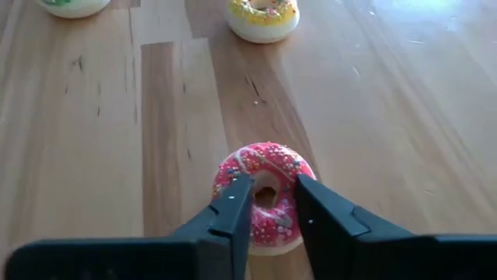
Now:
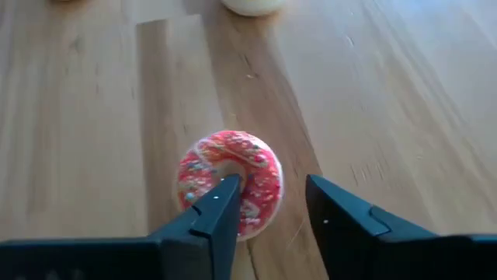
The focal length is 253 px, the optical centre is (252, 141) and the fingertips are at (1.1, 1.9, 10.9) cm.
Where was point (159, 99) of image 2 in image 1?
[160, 121]
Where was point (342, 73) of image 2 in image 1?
[349, 103]
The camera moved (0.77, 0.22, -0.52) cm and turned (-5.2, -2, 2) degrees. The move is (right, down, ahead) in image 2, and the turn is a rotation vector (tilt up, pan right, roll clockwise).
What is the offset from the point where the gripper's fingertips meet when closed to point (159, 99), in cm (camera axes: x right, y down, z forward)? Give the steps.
Match in image 1: (160, 121)
Lens distortion: small
Corrected for the turn = (160, 121) rotated by (5.2, 2, -2) degrees = (168, 101)
Parallax in x = 168 - 159 = 9 px, too small to triangulate
Depth by eye ≈ 14.0 cm
Right of the camera = (x - centre x) * depth / focal length = (159 - 252) * 14.0 / 253 = -5.1 cm
Down from the camera = (y - centre y) * depth / focal length = (99 - 141) * 14.0 / 253 = -2.3 cm
From the fingertips = (right, down, depth) - fingertips = (-5.1, -2.3, 14.0) - (1.1, 1.9, 10.9) = (-6.2, -4.2, 3.1) cm
Would closing now pinch that exact spot? no
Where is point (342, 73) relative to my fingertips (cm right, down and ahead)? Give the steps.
Match in image 1: (349, 103)
Lens distortion: small
Corrected for the turn = (349, 103) rotated by (5.2, 2, -2) degrees = (359, 75)
Parallax in x = 359 - 342 = 17 px
Pixels from centre = 359 - 252 = 107 px
Depth = (focal length * move right - pixels from centre * move ahead) / parallax = (253 * 0.77 - 107 * (-0.52)) / 17 = (194.81 - (-55.64)) / 17 = 250.45 / 17 = 14.7 cm
Right of the camera = (x - centre x) * depth / focal length = (342 - 252) * 14.7 / 253 = 5.2 cm
Down from the camera = (y - centre y) * depth / focal length = (73 - 141) * 14.7 / 253 = -4.0 cm
From the fingertips = (right, down, depth) - fingertips = (5.2, -4.0, 14.7) - (1.1, 1.9, 10.9) = (4.1, -5.9, 3.8) cm
Would closing now pinch that exact spot? no
